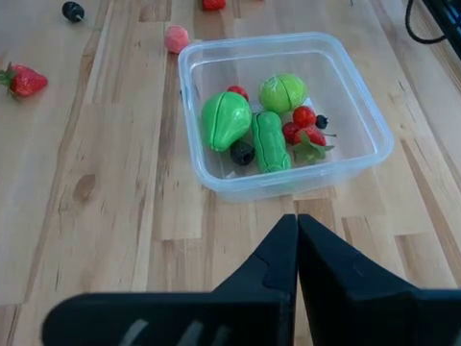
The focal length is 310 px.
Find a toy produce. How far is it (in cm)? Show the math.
Position in the image: (227, 111)
Endpoints: (226, 92), (226, 149)
Size in the image = 149 - 92 = 57 px
True size ≈ 5.6 cm
Depth = focal length · true size / size in the image = 310 · 5.6 / 57 = 30.5 cm
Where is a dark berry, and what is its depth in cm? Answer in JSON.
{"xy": [241, 150], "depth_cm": 31.5}
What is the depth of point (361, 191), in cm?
32.0
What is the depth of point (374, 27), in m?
0.472
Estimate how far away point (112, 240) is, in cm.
27.3
